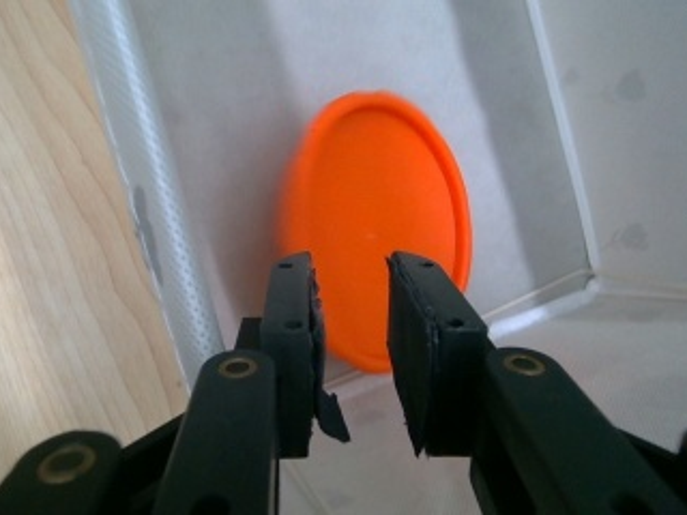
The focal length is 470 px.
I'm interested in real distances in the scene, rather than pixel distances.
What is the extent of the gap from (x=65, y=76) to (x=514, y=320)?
31.0 centimetres

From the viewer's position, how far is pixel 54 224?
236mm

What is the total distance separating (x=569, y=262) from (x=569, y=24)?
0.522ft

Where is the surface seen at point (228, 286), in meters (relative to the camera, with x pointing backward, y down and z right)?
(-0.267, 0.017, -0.067)

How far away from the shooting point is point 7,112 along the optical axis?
228 millimetres

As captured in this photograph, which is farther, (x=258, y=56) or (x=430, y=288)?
(x=258, y=56)

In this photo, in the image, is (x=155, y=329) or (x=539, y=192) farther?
(x=539, y=192)

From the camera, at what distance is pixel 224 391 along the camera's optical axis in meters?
0.06

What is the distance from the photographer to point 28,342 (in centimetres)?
23.3

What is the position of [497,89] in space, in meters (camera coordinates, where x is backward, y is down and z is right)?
(-0.320, -0.113, 0.103)

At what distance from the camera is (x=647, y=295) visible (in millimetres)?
315

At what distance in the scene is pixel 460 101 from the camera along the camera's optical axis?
0.31 meters

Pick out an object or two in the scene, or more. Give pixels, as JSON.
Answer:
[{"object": "bright orange disc", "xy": [376, 215]}]

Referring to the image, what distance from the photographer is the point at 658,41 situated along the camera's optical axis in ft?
0.89

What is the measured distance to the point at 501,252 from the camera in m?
0.32

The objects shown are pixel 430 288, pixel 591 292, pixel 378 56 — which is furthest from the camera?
pixel 591 292

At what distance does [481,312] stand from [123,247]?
228mm

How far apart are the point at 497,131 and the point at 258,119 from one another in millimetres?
161
